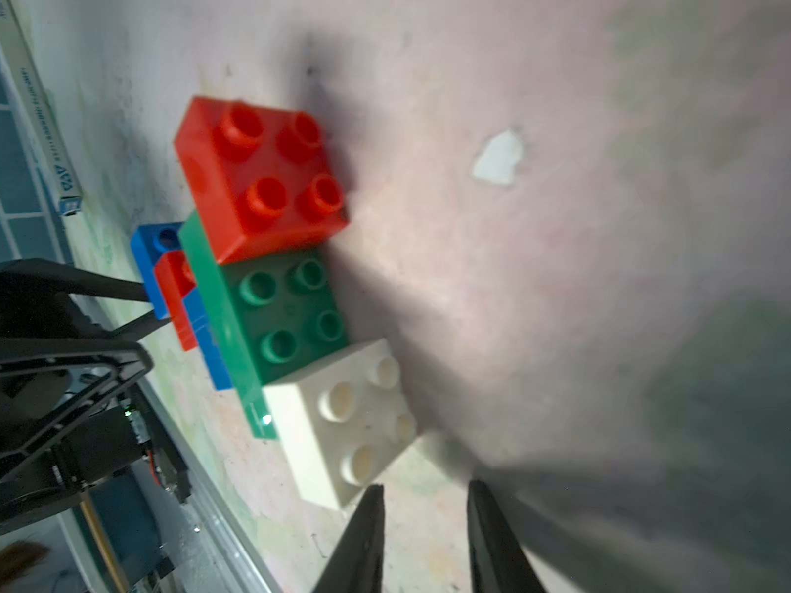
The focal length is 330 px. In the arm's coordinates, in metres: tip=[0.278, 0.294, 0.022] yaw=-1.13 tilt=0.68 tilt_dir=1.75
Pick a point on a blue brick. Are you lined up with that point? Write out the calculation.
Blue brick: pixel (154, 239)
Spot straight below the gripper: (436, 471)
Gap right in the picture ≈ -0.127 m
Gap up in the picture ≈ 0.059 m
Picture right, in the arm's axes = (cos(yaw), sin(yaw)) = (cos(-1.13), sin(-1.13)) = (0.427, -0.904)
Picture up, in the arm's axes = (-sin(yaw), cos(yaw)) = (0.904, 0.427)
Move = gap right × picture right + gap up × picture up = -0.127 × (0.427, -0.904) + 0.059 × (0.904, 0.427) = (-0.001, 0.140) m
New position = tip + move = (0.278, 0.294) + (-0.001, 0.140) = (0.277, 0.434) m
Distance to move = √((-0.001)² + 0.140²) = 0.140 m
Lined up (within 0.02 m)? 0.140 ≥ 0.02, so no
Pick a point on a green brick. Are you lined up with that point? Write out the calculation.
Green brick: pixel (276, 324)
Spot straight below the gripper: (436, 471)
Gap right in the picture ≈ -0.038 m
Gap up in the picture ≈ 0.043 m
Picture right, in the arm's axes = (cos(yaw), sin(yaw)) = (cos(-1.13), sin(-1.13)) = (0.427, -0.904)
Picture up, in the arm's axes = (-sin(yaw), cos(yaw)) = (0.904, 0.427)
Move = gap right × picture right + gap up × picture up = -0.038 × (0.427, -0.904) + 0.043 × (0.904, 0.427) = (0.023, 0.053) m
New position = tip + move = (0.278, 0.294) + (0.023, 0.053) = (0.301, 0.347) m
Distance to move = √(0.023² + 0.053²) = 0.058 m
Lined up (within 0.02 m)? 0.058 ≥ 0.02, so no
